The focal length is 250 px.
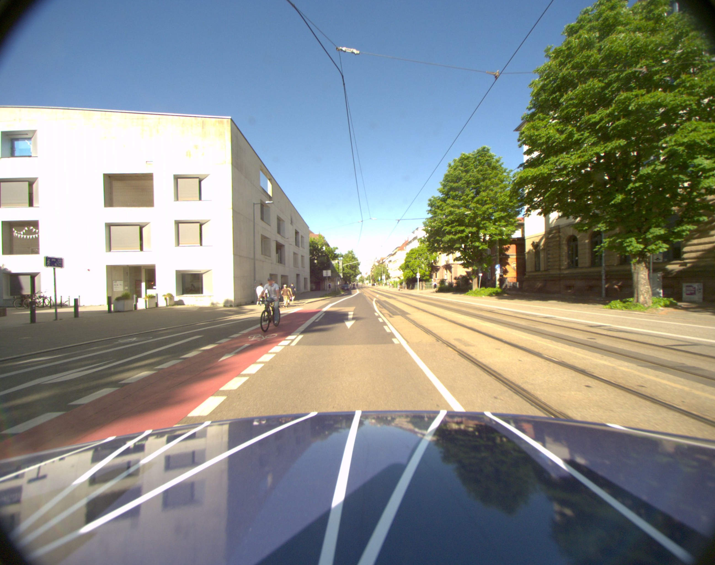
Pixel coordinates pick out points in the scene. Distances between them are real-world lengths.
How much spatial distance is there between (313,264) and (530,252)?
3704 cm

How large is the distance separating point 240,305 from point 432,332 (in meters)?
15.7

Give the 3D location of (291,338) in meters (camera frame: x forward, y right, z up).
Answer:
(7.81, -2.08, -1.66)

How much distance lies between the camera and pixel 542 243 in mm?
26681

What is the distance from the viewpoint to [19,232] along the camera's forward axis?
18.9 metres

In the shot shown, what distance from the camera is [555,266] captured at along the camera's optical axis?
2393cm

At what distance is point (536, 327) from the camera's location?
331 inches

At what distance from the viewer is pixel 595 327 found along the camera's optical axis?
8.38 m

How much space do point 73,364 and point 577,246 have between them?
3324cm

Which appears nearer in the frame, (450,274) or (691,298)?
(691,298)

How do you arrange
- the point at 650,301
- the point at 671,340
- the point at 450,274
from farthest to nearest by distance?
the point at 450,274 > the point at 650,301 > the point at 671,340

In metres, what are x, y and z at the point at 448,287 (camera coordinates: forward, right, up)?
(37.81, 13.43, -0.41)

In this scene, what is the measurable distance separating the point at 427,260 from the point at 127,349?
54664mm

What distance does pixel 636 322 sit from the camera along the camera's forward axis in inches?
365

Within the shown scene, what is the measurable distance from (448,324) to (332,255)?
45.6 metres

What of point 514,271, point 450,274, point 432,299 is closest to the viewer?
point 432,299

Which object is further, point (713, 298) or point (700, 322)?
point (713, 298)

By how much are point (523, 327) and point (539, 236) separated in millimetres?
24178

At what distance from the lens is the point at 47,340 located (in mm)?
8125

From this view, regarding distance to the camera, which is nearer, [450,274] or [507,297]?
[507,297]

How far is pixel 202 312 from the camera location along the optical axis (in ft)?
50.6

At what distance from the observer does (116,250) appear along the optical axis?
18.3m

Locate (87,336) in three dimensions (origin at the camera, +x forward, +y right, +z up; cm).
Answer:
(872, -943, -178)
